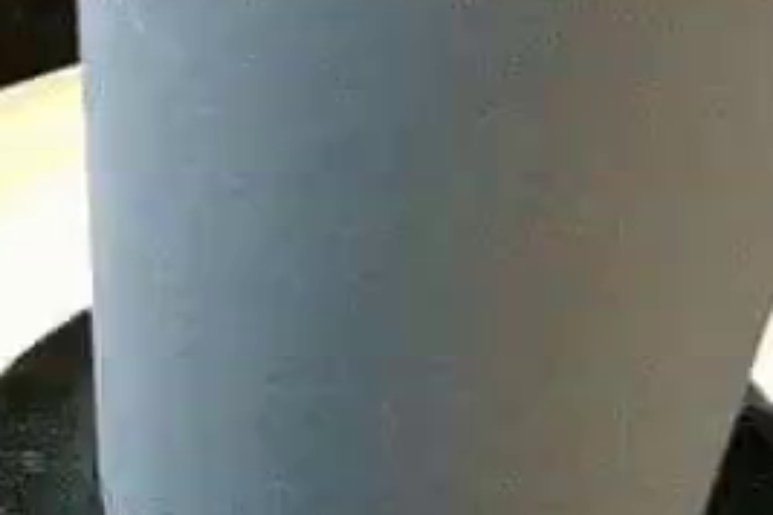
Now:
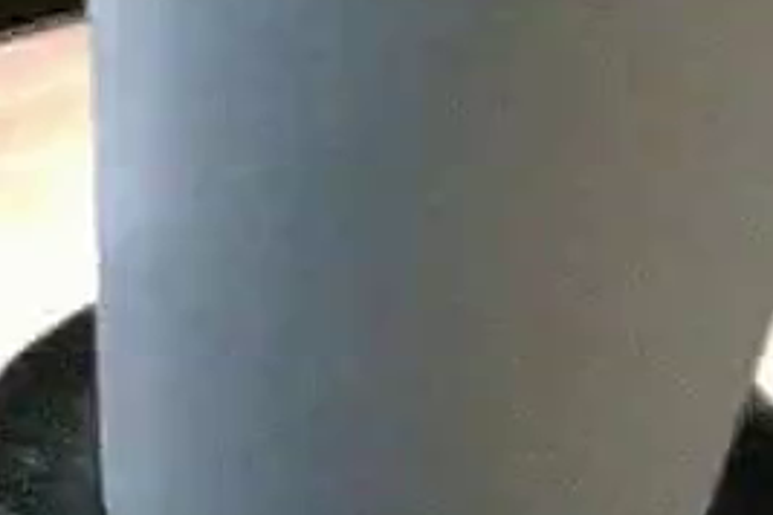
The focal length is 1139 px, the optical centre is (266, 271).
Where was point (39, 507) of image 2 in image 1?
on the gripper
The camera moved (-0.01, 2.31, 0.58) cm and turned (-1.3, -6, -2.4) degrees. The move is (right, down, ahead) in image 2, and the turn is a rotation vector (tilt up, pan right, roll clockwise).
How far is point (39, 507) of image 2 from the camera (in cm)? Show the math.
Match in image 1: it moves with the camera, so can't triangulate
Estimated depth ≈ 6.9 cm
